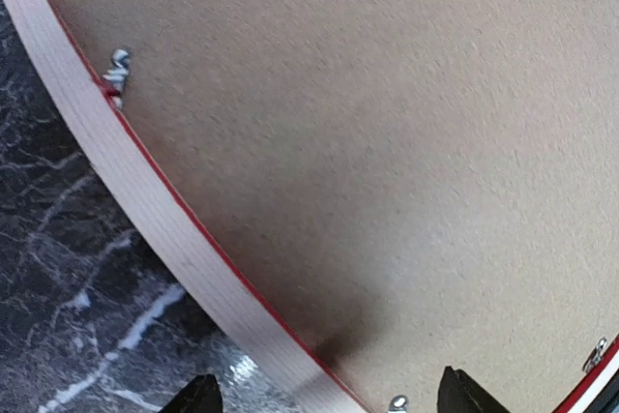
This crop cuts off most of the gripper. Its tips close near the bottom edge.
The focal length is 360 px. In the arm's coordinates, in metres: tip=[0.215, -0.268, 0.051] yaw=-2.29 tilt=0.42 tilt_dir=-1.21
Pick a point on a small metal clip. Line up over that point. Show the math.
Small metal clip: at (594, 358)
Where the gripper would land: (317, 361)
Offset right in the image ~ 0.160 m
Offset up in the image ~ -0.039 m
Image right, in the arm's axes = (cos(yaw), sin(yaw)) = (cos(-2.29), sin(-2.29)) = (-0.659, -0.752)
Image up, in the arm's axes = (-sin(yaw), cos(yaw)) = (0.752, -0.659)
Move = offset right * image right + offset up * image up = 0.160 * (-0.659, -0.752) + (-0.039) * (0.752, -0.659) = (-0.135, -0.095) m
Target = tip + move = (0.215, -0.268) + (-0.135, -0.095) = (0.080, -0.363) m
Length of the move = sqrt((-0.135)**2 + (-0.095)**2) = 0.165 m
Already lined up (within 0.02 m)? 0.165 >= 0.02, so no
